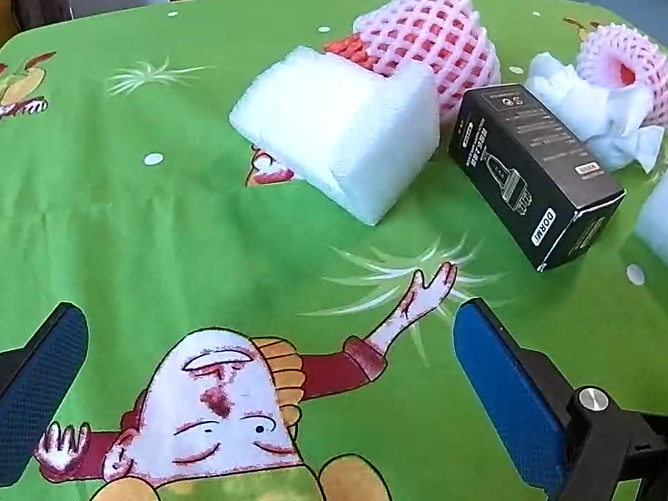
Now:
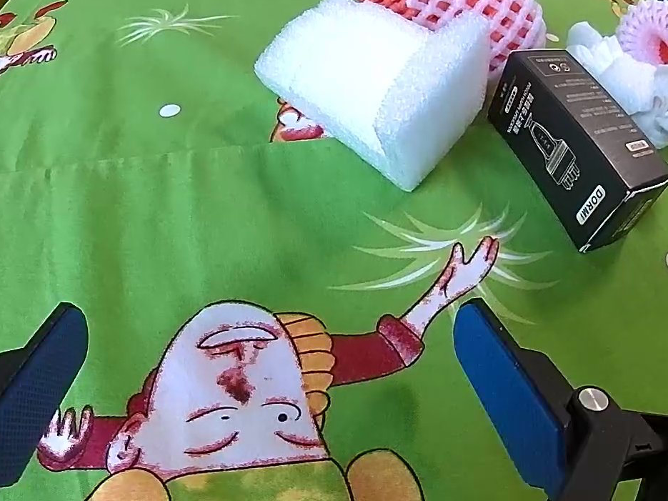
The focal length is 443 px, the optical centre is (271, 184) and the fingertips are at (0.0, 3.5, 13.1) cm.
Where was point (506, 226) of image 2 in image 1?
[465, 251]
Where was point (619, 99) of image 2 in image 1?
[572, 126]
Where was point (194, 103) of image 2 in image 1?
[176, 151]
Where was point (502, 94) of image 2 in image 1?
[459, 130]
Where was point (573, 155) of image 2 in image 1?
[524, 182]
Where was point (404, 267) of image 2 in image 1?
[367, 294]
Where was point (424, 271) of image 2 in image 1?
[386, 296]
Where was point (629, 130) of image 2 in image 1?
[579, 154]
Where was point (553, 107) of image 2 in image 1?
[505, 139]
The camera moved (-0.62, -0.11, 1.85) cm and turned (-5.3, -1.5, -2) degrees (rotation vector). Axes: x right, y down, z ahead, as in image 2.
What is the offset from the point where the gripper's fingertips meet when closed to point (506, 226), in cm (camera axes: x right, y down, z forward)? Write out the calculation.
Same point in image 1: (465, 251)
Lens distortion: too large to triangulate
Depth by eye ≈ 15.8 cm
Right of the camera ≈ 9.4 cm
Down from the camera ≈ 1.6 cm
From the fingertips = (right, down, depth) − fingertips = (9.4, 1.6, 15.8) − (0.0, 3.5, 13.1) = (9.4, -1.9, 2.7) cm
Would the fingertips close on that exact spot? no
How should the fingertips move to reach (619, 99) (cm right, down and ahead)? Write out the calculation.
Same point in image 1: (572, 126)
Lens distortion: too large to triangulate
Depth by eye ≈ 17.5 cm
Right of the camera ≈ 18.2 cm
Down from the camera ≈ -4.5 cm
From the fingertips = (right, down, depth) − fingertips = (18.2, -4.5, 17.5) − (0.0, 3.5, 13.1) = (18.2, -8.0, 4.4) cm
Would the fingertips close on that exact spot? no
